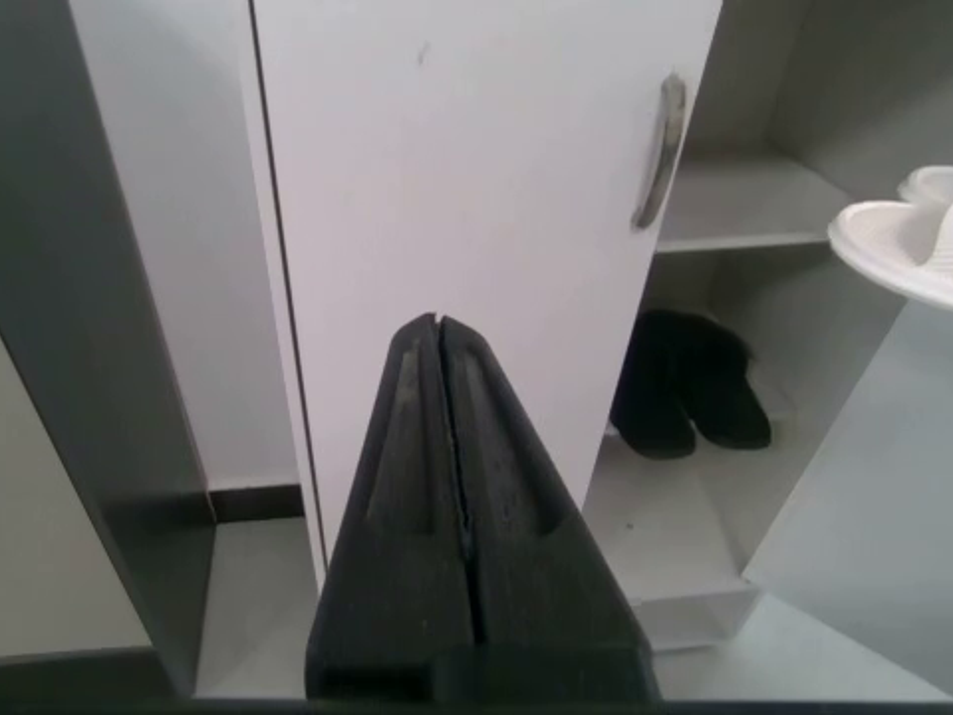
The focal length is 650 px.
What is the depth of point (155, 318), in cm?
73.6
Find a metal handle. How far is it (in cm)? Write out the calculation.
Position in the image: (672, 88)
Edges: (646, 227), (679, 77)
Apparent size = √((679 − 646)² + (227 − 77)²) = 154 px
True size ≈ 8.6 cm
Distance = focal length × true size / apparent size = 650 × 8.6 / 154 = 36.3 cm
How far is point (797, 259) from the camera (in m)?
0.602
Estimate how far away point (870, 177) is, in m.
0.512
